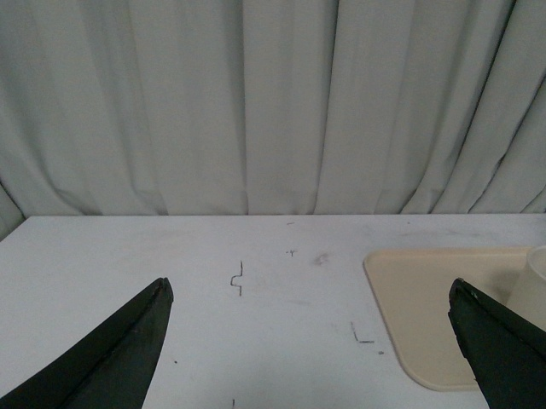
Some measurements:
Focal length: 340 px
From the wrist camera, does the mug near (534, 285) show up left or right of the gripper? right
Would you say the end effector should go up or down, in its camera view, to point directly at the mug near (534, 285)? down
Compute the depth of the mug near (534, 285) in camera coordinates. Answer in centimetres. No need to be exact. 37
